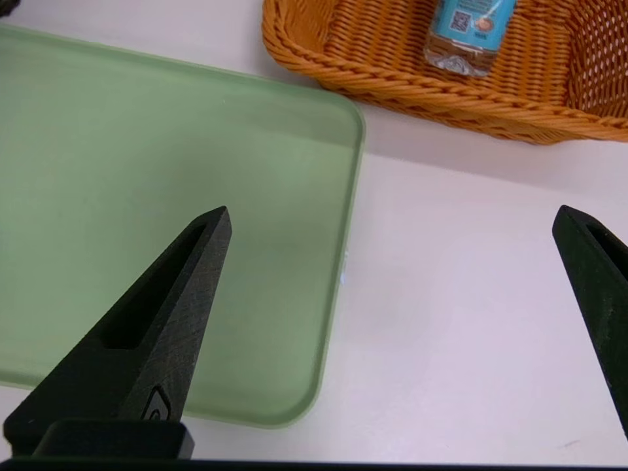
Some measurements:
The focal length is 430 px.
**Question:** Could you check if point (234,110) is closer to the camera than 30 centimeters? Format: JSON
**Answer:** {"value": false}

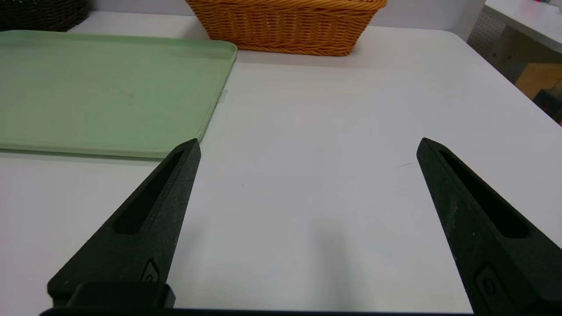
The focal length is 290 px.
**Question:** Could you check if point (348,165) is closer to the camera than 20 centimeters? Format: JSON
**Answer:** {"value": false}

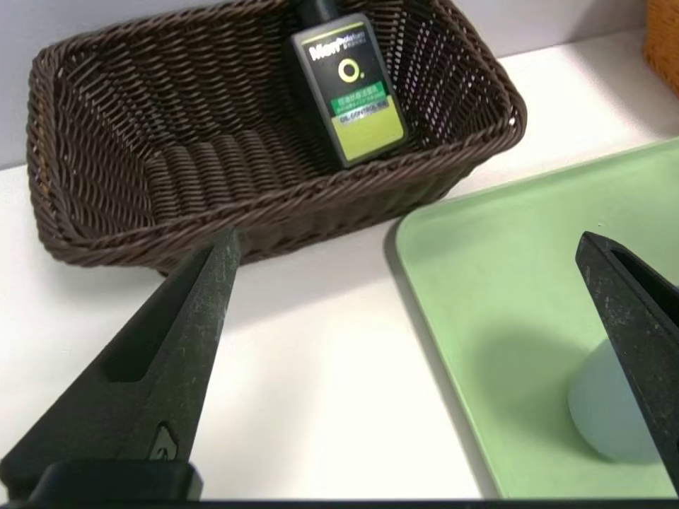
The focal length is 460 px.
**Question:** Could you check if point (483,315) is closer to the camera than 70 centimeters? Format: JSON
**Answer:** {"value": true}

